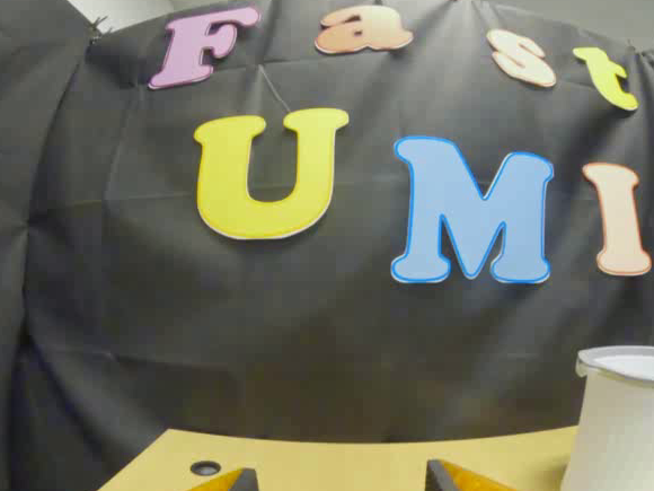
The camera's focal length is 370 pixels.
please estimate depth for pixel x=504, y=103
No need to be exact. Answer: About 76 cm.
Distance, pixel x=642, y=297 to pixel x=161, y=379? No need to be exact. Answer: About 119 cm.
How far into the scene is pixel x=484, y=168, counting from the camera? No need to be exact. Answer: About 73 cm.
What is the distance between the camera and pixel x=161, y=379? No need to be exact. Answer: About 67 cm.
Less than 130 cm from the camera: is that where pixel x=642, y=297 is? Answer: Yes.
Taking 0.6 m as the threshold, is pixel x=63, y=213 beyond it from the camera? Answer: Yes.
